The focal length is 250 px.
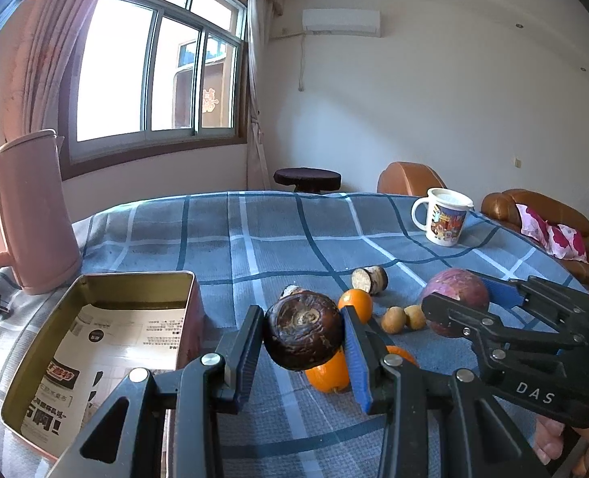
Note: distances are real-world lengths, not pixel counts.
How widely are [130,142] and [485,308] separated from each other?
1.559 meters

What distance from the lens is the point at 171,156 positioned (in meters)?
1.406

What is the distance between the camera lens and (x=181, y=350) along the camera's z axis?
144 mm

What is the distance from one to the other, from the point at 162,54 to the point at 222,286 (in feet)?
5.647

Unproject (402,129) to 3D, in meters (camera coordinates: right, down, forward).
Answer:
(1.085, -1.128, 2.186)

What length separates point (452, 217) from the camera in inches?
15.81

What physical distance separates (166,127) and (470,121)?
281.3 centimetres

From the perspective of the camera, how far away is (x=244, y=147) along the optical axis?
92.74 inches

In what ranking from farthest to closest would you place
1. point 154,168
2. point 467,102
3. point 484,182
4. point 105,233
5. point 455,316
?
point 484,182 > point 467,102 > point 154,168 > point 105,233 > point 455,316

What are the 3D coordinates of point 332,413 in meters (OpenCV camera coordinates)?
(0.027, 0.125, 0.144)

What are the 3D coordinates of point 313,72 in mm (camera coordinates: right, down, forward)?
(190, -1749, 2187)

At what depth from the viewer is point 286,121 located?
97.54 inches

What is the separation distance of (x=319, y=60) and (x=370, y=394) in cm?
282.2

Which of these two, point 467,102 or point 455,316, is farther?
point 467,102

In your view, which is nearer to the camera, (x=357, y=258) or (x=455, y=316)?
(x=455, y=316)

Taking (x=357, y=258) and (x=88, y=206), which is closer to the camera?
(x=357, y=258)

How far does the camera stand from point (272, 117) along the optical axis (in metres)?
2.491

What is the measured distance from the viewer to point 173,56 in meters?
1.230

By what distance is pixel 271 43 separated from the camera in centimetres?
212.5

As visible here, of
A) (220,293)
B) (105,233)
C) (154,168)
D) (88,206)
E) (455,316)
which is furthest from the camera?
(154,168)

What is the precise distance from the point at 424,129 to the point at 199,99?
2111 mm

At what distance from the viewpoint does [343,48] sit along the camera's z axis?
78.25 inches

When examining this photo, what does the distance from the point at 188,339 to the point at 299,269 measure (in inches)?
7.44
